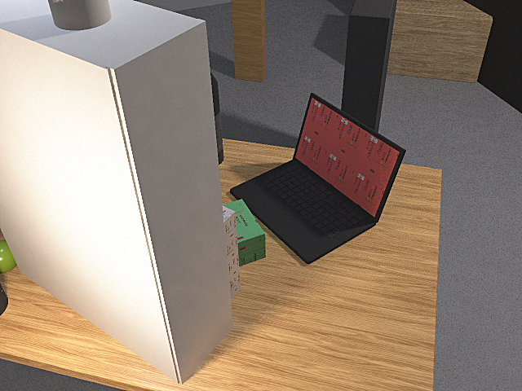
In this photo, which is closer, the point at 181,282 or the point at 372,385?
the point at 181,282

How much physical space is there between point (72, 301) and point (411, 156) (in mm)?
2069

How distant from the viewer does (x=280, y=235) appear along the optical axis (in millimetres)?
1263

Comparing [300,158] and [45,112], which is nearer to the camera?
[45,112]

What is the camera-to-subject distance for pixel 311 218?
130.2 cm

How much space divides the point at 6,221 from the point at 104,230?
0.37m

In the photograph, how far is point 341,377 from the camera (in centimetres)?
99.8

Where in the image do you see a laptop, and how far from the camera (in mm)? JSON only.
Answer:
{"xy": [325, 183], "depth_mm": 1399}

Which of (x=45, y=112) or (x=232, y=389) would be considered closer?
(x=45, y=112)

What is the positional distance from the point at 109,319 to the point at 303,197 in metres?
0.56

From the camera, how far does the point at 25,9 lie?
717 mm

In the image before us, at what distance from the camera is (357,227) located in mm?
1276

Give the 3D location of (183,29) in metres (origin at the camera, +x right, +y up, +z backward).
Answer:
(-0.093, 0.199, -0.657)

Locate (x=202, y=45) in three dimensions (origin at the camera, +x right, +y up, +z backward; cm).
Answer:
(-7.3, 18.9, -68.8)

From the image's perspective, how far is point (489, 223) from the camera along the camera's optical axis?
2.40 meters

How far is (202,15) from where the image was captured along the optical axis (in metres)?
4.19

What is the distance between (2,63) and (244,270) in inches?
26.04

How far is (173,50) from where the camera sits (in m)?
0.65
